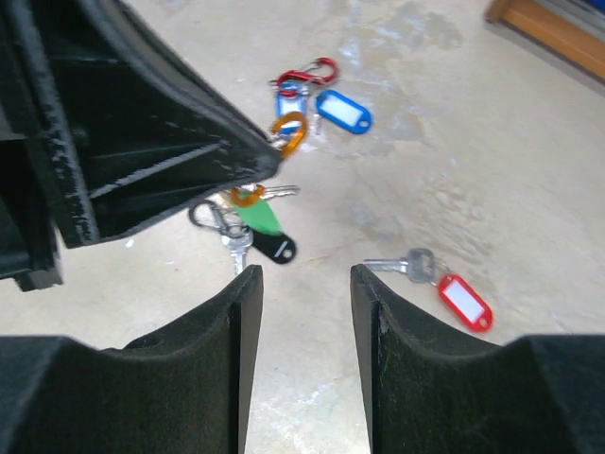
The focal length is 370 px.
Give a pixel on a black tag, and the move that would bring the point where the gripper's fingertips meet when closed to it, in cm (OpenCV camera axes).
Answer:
[275,248], offset (-2.4, -0.3, 13.6)

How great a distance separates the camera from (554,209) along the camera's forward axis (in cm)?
27.5

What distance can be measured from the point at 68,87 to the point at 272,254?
20.4cm

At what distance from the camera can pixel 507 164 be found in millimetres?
281

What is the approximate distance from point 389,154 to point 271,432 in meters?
0.227

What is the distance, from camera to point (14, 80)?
73 millimetres

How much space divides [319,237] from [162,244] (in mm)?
125

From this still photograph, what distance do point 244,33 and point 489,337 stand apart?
309 millimetres

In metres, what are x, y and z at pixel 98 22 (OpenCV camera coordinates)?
(-0.047, -0.047, 0.082)

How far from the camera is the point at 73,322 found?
0.959ft

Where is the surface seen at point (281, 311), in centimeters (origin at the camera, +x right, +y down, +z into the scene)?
(-2.1, 6.0, 28.1)

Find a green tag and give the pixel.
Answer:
(257, 216)

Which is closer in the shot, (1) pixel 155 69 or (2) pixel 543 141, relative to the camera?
(1) pixel 155 69

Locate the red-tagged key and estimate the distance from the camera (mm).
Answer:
(463, 301), 267 mm

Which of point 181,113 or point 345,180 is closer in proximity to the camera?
point 181,113

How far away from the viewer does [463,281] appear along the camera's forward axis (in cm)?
27.0

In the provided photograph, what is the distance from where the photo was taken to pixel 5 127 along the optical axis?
7.8 cm

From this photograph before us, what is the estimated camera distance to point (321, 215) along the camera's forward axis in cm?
28.7

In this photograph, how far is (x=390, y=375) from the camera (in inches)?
2.98

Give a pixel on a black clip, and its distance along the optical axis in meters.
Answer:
[210, 218], 0.293 meters

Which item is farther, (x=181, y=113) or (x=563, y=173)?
(x=563, y=173)
